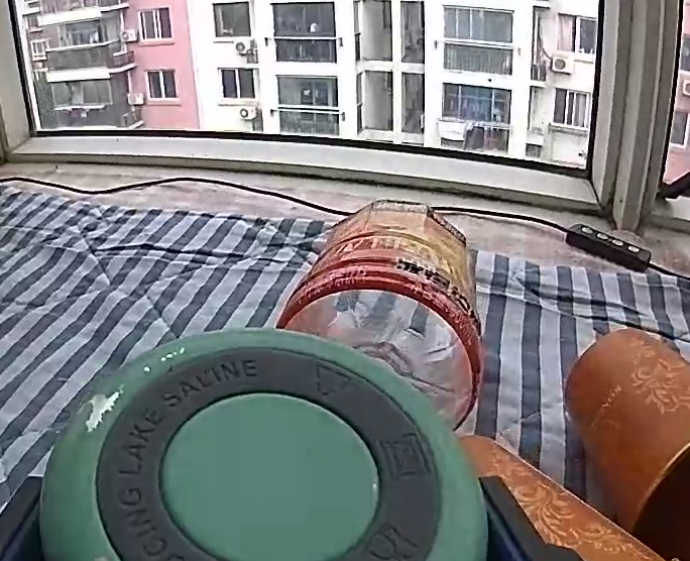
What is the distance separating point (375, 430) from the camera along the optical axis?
0.103 m

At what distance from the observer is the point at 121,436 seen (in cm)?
9.4

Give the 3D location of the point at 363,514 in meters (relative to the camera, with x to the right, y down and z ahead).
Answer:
(0.003, 0.035, 0.091)

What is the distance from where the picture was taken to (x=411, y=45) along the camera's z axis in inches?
21.76

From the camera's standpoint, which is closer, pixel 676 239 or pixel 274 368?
pixel 274 368

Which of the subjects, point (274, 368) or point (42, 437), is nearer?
point (274, 368)

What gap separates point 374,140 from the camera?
0.610 metres

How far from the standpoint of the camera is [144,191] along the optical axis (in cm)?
57.9

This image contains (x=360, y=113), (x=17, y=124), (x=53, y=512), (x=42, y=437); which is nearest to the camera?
(x=53, y=512)

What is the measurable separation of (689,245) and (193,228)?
0.403 m

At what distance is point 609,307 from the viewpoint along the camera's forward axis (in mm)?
364

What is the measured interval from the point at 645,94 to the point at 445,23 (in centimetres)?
19.2

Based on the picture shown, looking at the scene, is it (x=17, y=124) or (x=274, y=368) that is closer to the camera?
(x=274, y=368)

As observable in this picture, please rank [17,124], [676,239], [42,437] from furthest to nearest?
[17,124]
[676,239]
[42,437]

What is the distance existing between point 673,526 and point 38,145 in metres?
0.735

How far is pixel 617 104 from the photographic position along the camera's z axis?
1.549ft

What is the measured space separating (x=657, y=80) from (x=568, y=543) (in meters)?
0.419

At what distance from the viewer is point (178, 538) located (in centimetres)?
8.2

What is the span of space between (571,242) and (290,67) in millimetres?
319

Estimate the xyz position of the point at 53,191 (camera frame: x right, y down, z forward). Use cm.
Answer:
(-28.7, -9.3, 57.0)

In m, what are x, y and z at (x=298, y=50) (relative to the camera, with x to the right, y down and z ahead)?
(-0.041, -0.226, 0.585)

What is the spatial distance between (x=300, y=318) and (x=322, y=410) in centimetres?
13.2

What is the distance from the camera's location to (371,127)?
0.605 m
